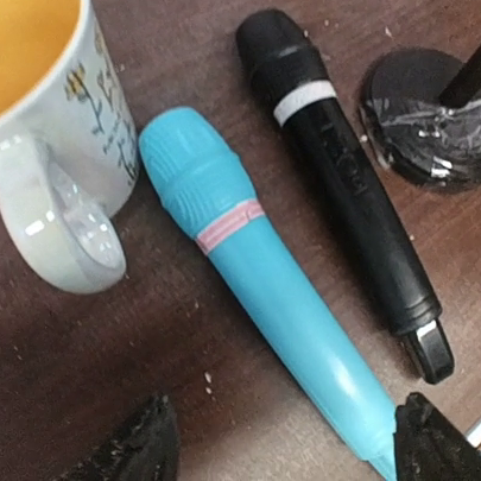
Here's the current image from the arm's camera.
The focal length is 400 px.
Prompt: For a person standing opposite the camera and facing it, which side of the light blue microphone near (202,183) is the cream mug near (32,121) on from their point of view, right or left?
Response: right

Prompt: If someone behind the camera can't find the cream mug near (32,121), should I say check to the left or right of the black microphone near (286,71)?
Response: left

Prompt: If you scanned the image starting at its left edge, which would you reach last, the black microphone near (286,71) or the light blue microphone near (202,183)?
Response: the black microphone

